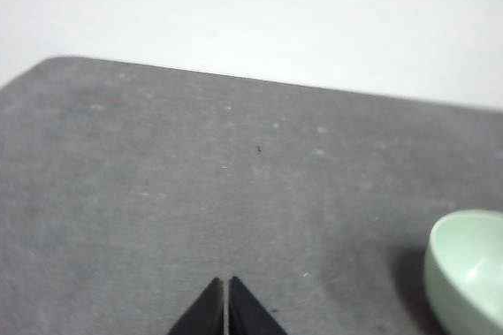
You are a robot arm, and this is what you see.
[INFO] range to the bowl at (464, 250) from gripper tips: 260 millimeters
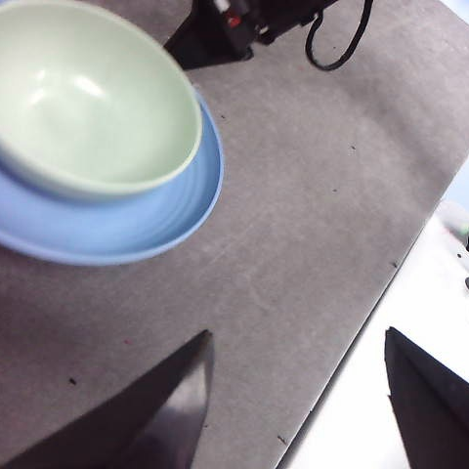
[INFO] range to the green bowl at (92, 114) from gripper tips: 276 millimeters
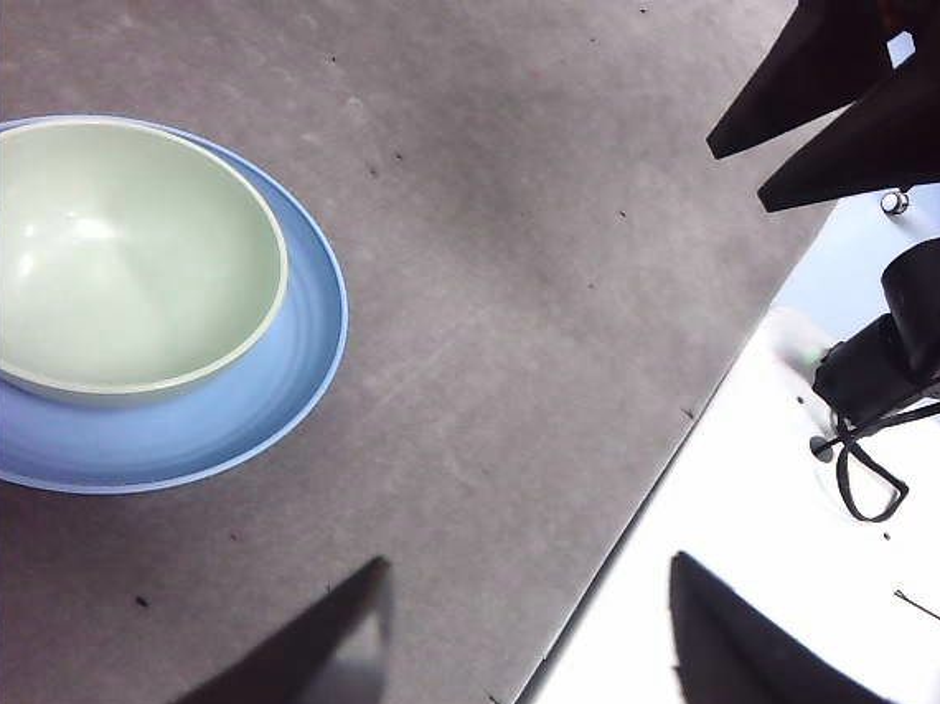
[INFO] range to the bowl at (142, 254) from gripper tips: 297 millimeters
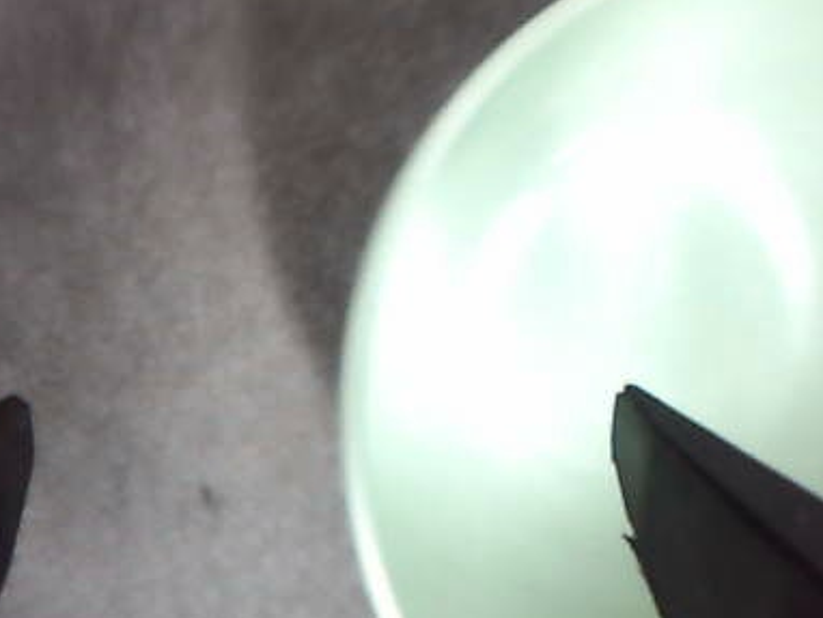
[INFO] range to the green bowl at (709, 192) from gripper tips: 99 millimeters
